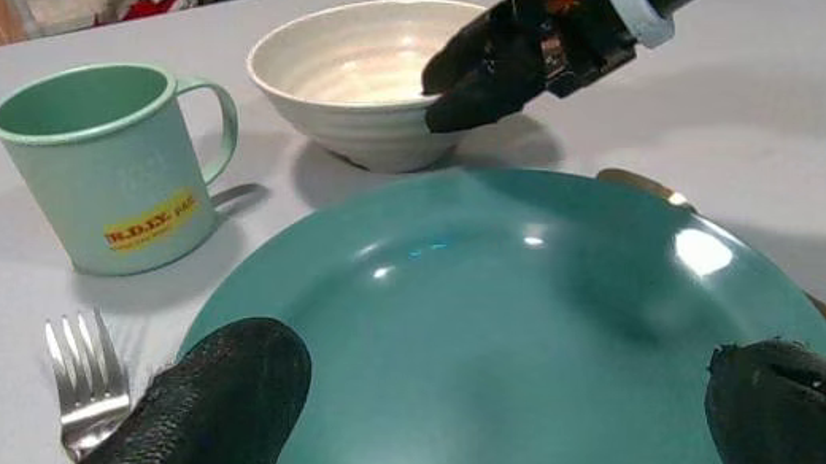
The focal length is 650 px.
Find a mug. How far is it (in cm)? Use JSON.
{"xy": [94, 134], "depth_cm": 26.5}
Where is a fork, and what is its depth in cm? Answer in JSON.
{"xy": [91, 380], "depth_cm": 25.6}
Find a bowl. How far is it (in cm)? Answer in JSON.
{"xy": [339, 70], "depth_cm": 40.8}
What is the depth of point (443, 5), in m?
0.399
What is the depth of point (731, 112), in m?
0.412
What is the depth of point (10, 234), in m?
0.349
